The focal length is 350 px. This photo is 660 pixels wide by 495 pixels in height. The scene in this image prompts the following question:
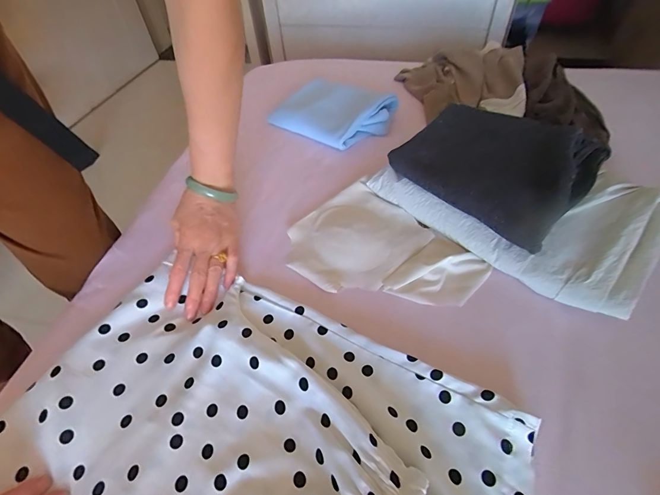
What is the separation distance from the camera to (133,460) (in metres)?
0.323

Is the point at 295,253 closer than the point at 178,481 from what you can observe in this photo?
No

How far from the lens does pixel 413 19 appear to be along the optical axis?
108.9 centimetres

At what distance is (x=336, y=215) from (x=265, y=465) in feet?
1.009

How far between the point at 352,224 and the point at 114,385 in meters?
0.329

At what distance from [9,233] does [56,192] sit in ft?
0.235

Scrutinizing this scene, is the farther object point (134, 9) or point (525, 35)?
point (134, 9)

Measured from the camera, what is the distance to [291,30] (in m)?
1.158

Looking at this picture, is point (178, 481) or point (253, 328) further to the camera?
point (253, 328)

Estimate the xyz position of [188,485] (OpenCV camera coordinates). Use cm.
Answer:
(-12.4, 20.8, 30.9)

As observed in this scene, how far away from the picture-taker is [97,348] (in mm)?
385

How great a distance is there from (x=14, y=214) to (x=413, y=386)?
494 mm

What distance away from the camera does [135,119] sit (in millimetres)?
1852

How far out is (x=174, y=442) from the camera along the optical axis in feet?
1.078

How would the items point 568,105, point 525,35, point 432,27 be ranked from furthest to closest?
point 525,35, point 432,27, point 568,105

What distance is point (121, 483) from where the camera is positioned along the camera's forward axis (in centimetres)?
31.2

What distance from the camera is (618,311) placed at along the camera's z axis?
36.8 cm

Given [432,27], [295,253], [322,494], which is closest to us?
[322,494]

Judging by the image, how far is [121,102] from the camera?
181.9 centimetres

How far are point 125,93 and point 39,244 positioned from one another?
174.1 centimetres

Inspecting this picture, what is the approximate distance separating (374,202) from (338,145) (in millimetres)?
142

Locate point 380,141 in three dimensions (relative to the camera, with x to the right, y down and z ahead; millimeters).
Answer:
(89, -188, 628)

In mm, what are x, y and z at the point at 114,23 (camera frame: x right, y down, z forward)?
(-1051, -1094, 1729)
